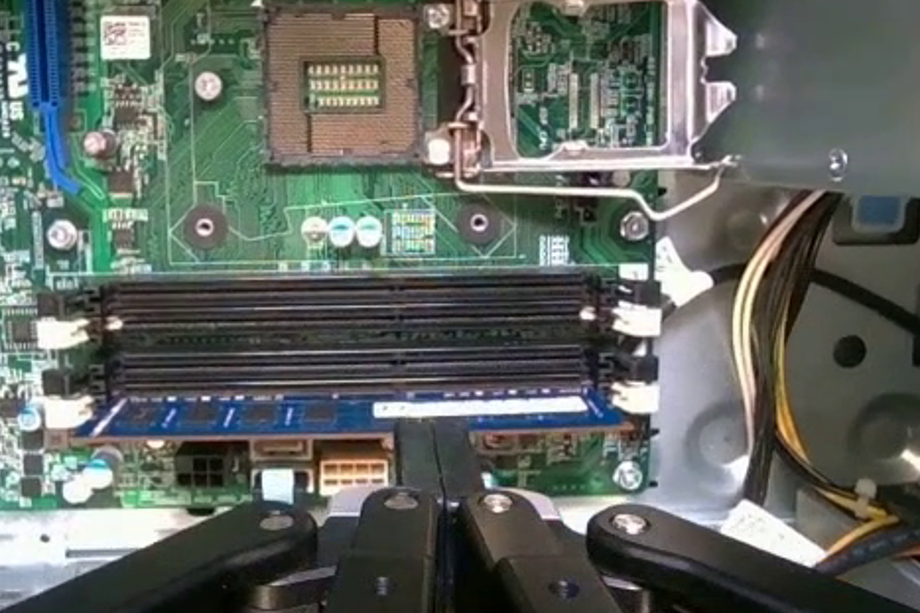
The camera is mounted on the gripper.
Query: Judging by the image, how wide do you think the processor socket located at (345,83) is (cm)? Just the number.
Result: 4.0
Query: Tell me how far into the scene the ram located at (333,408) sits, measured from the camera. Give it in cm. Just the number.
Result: 20.3
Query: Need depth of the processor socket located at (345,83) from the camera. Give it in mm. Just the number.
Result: 208
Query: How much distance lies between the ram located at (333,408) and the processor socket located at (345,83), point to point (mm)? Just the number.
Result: 86
